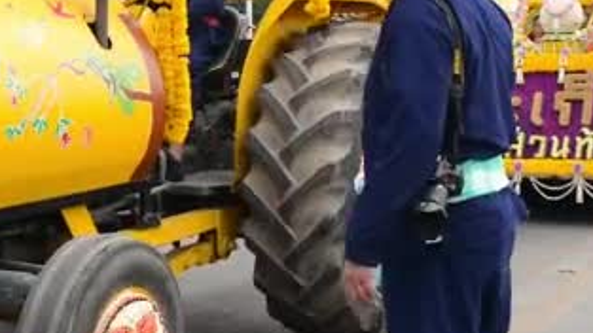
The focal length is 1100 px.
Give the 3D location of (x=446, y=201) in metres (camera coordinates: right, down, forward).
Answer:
(0.37, 0.09, 2.77)

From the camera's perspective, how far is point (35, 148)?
3.46 m

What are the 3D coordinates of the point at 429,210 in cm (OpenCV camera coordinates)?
(32, 11, 274)

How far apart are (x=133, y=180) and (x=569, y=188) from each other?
551 cm

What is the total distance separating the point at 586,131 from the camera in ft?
29.0

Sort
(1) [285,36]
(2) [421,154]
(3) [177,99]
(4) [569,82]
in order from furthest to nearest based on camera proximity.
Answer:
1. (4) [569,82]
2. (1) [285,36]
3. (3) [177,99]
4. (2) [421,154]

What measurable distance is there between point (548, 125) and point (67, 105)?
19.8 feet

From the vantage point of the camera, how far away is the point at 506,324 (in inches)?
121

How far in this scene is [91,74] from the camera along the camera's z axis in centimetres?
375

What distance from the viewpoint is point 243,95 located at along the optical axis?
4869 millimetres

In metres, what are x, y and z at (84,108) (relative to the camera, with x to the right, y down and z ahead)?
(-0.72, -0.20, 3.68)

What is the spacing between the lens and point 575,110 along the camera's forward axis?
29.2 feet

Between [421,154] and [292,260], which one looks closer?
[421,154]

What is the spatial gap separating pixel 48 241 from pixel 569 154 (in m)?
5.75

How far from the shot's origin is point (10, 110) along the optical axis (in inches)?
131

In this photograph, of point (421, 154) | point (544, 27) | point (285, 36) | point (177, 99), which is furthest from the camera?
point (544, 27)

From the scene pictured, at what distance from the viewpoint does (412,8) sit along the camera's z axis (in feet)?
8.99

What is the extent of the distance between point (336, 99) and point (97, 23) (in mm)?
1287

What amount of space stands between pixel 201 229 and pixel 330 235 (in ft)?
1.82

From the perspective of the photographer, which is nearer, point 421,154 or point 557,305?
point 421,154

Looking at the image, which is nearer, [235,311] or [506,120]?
[506,120]

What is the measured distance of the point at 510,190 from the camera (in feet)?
10.1

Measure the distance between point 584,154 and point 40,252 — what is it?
19.0 ft
